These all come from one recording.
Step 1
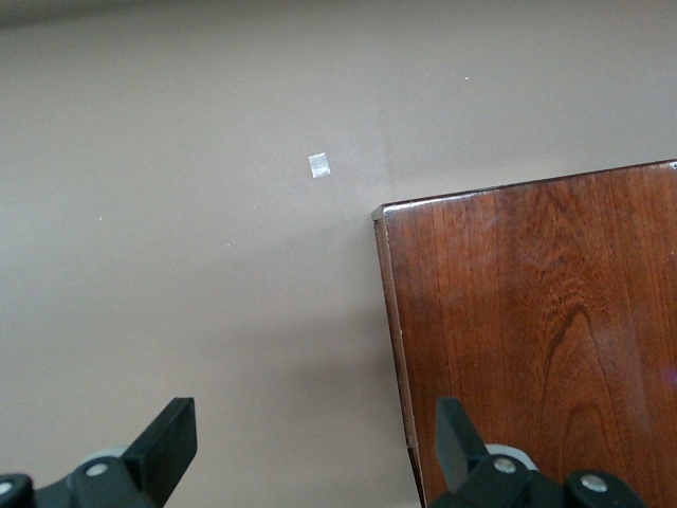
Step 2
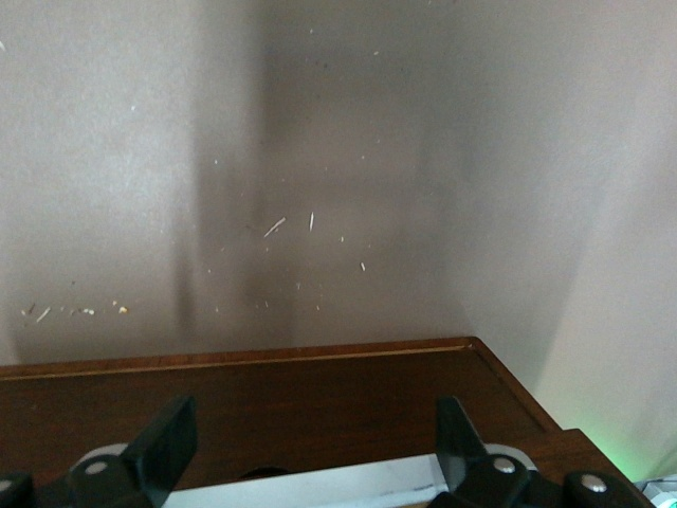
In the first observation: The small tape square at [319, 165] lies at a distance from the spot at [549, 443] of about 0.406m.
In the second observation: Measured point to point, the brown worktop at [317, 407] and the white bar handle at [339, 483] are 0.085m apart.
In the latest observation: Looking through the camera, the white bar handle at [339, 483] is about 0.154m away.
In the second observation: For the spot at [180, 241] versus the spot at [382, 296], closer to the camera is the spot at [180, 241].
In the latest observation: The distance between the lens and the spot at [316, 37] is 0.212m.
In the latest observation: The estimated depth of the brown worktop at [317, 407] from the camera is 0.238m.
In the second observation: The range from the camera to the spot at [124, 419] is 0.215m.
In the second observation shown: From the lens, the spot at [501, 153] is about 0.265m away.
